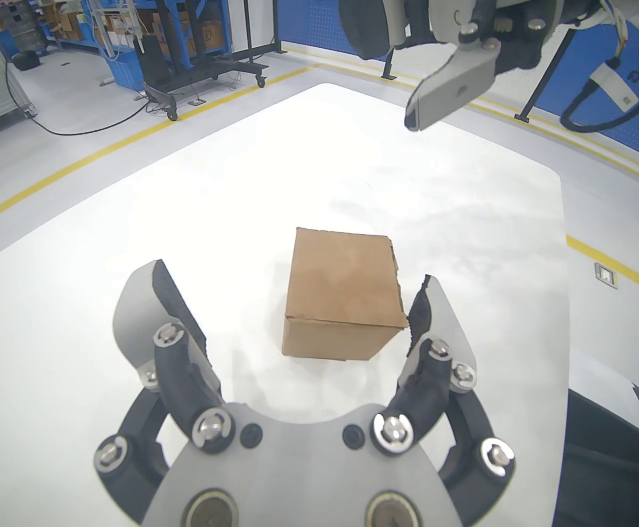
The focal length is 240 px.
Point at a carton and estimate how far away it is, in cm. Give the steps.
Position in the image: (344, 295)
Edges: (287, 291), (402, 302)
Apparent size = sqrt((402 - 287)^2 + (302 - 291)^2) = 116 px
True size: about 7.8 cm
Distance from the camera = focal length * true size / apparent size = 240 * 7.8 / 116 = 16.1 cm
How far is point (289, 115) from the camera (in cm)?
49.6
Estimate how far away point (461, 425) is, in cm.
7.0
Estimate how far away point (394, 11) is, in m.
0.16
